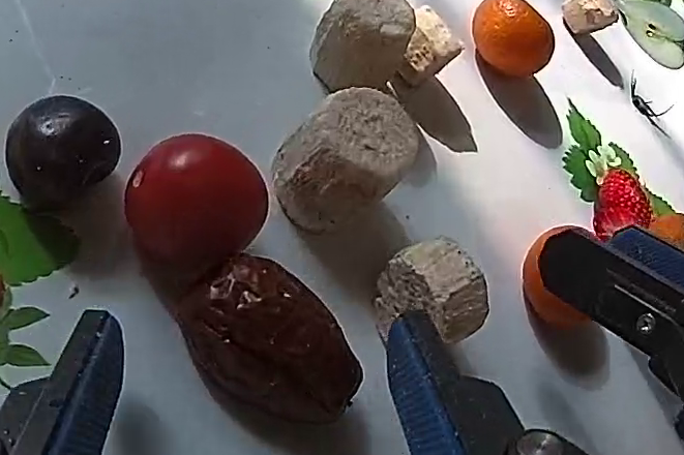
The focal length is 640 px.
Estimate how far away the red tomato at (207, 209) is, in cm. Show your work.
Actual span ≈ 3.1 cm
Edge pixels: (132, 172), (257, 234)
Span in the image = √((257 - 132)² + (234 - 172)²) = 140 px
Depth = focal length · actual span / span in the image = 640 · 3.1 / 140 = 14.2 cm
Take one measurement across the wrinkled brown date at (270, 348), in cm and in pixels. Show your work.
Actual span ≈ 2.9 cm
Edge pixels: (221, 390), (323, 304)
Span in the image = √((323 - 221)² + (390 - 304)²) = 133 px
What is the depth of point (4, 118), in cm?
15.2
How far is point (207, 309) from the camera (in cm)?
12.8
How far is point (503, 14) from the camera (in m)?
0.226
